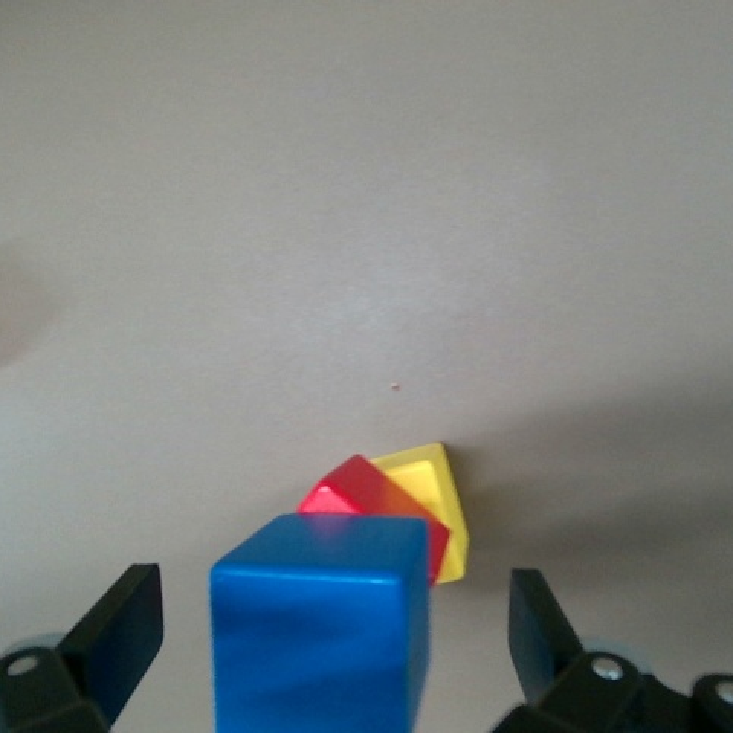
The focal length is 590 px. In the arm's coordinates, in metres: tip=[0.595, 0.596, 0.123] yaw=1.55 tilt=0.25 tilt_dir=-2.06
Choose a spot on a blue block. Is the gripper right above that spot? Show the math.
Blue block: at (321, 596)
Where the gripper would land: (342, 583)
Error right in the image: about 0.002 m
Error up in the image: about 0.006 m (as if seen from straight overhead; perspective puts the point's pixel below the landing spot)
Image right, in the arm's axes = (cos(yaw), sin(yaw)) = (cos(1.55), sin(1.55)) = (0.021, 1.000)
Image up, in the arm's axes = (-sin(yaw), cos(yaw)) = (-1.000, 0.021)
Move = error right * image right + error up * image up = 0.002 * (0.021, 1.000) + 0.006 * (-1.000, 0.021) = (-0.006, 0.002) m
Target = tip + move = (0.595, 0.596) + (-0.006, 0.002) = (0.589, 0.598) m
Length of the move = sqrt((-0.006)^2 + 0.002^2) = 0.006 m
Lined up (within 0.02 m)? 0.006 < 0.02, so yes
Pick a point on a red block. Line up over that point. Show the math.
Red block: at (355, 487)
Where the gripper would land: (342, 583)
Error right in the image: about -0.008 m (as if seen from straight overhead; perspective puts the point's pixel right of the landing spot)
Error up in the image: about 0.018 m
Image right, in the arm's axes = (cos(yaw), sin(yaw)) = (cos(1.55), sin(1.55)) = (0.021, 1.000)
Image up, in the arm's axes = (-sin(yaw), cos(yaw)) = (-1.000, 0.021)
Move = error right * image right + error up * image up = -0.008 * (0.021, 1.000) + 0.018 * (-1.000, 0.021) = (-0.018, -0.008) m
Target = tip + move = (0.595, 0.596) + (-0.018, -0.008) = (0.577, 0.588) m
Length of the move = sqrt((-0.018)^2 + (-0.008)^2) = 0.01970 m
Lined up before the move (within 0.02 m)? 0.01970 < 0.02, so yes
